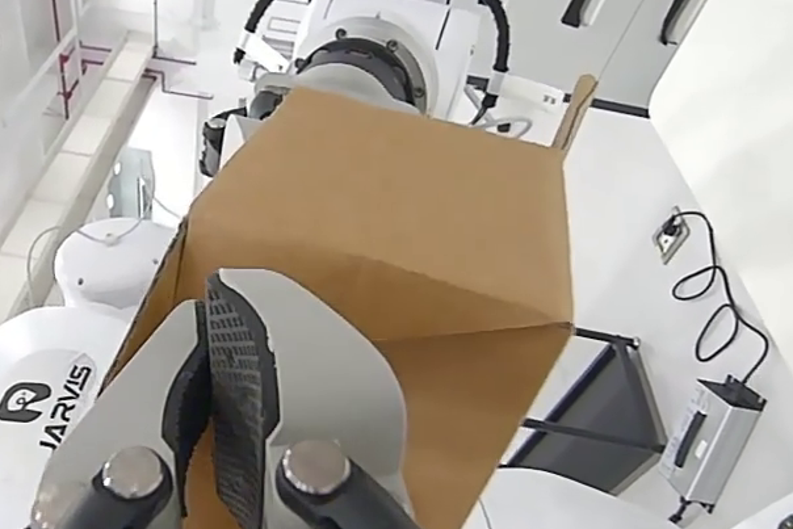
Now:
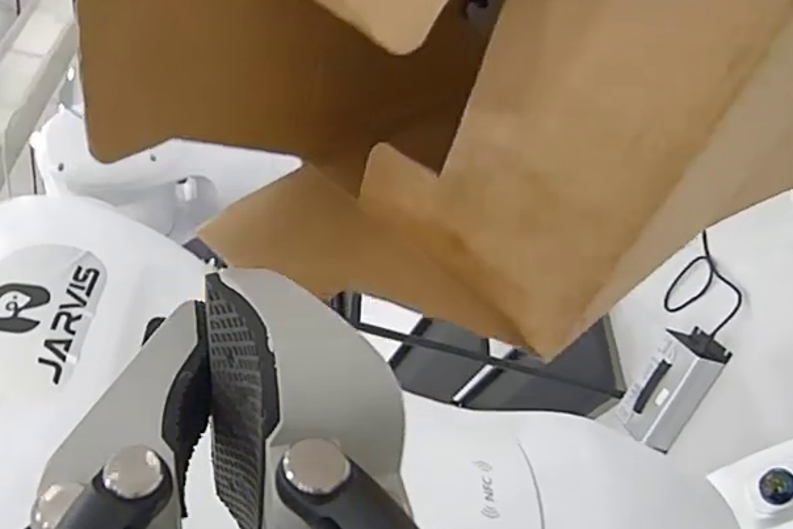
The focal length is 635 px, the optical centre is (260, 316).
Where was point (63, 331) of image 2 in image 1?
[60, 419]
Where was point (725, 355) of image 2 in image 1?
[759, 402]
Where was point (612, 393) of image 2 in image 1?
[653, 448]
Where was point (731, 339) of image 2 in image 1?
[764, 385]
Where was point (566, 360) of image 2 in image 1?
[607, 418]
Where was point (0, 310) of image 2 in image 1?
[12, 404]
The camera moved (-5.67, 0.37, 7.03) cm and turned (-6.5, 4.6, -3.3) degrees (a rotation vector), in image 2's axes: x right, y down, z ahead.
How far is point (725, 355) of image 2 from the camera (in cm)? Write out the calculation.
Same point in image 1: (759, 402)
Lens distortion: too large to triangulate
Depth ≈ 134.2 cm
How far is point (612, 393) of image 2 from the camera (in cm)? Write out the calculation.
Same point in image 1: (653, 448)
Lens distortion: too large to triangulate
Depth ≈ 158.5 cm
